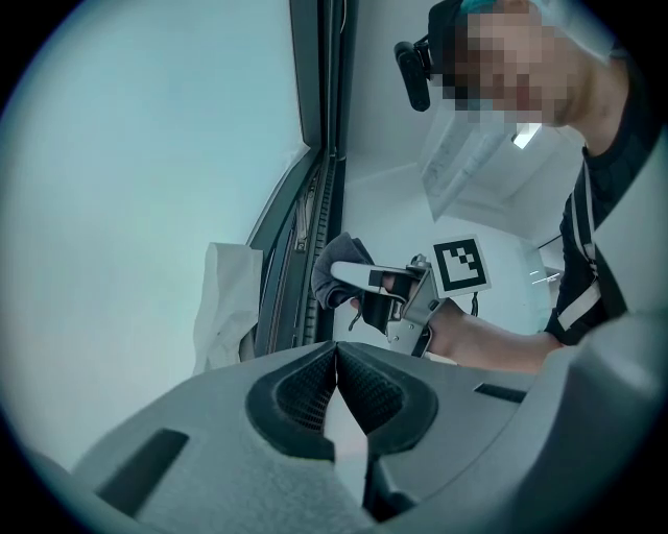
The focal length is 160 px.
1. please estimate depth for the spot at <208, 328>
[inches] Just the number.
6.6
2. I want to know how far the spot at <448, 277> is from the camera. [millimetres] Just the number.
140
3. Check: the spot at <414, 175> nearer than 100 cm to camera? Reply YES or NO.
YES
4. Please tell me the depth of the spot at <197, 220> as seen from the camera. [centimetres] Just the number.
16.2
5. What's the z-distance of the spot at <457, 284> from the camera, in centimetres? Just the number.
13.6
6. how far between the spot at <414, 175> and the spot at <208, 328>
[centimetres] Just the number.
64.4
